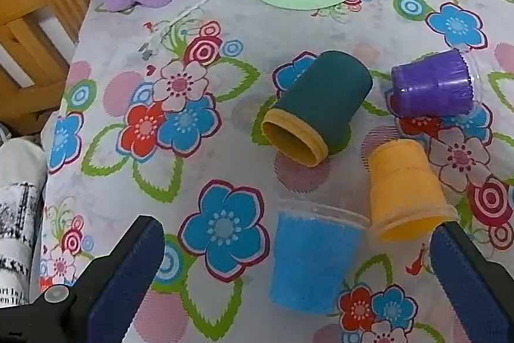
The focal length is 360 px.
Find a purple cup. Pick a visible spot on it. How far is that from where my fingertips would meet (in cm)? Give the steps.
Where the fingertips would meet: at (293, 213), depth: about 13.1 cm
Purple cup: at (432, 86), depth: about 32.1 cm
Forward = object depth - fingertip depth = 32.1 - 13.1 = 19.0 cm
Right of the fingertips: about 13.1 cm
Down from the fingertips: about -6.7 cm
Distance = sqrt(forward^2 + right^2 + down^2) = sqrt(19.0^2 + 13.1^2 + (-6.7)^2) = 24.0 cm
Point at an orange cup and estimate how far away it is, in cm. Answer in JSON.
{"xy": [409, 204], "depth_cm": 24.9}
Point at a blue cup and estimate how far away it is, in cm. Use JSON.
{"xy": [318, 239], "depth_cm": 24.7}
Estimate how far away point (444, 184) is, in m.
0.325
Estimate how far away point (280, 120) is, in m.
0.308
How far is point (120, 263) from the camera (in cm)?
8.4
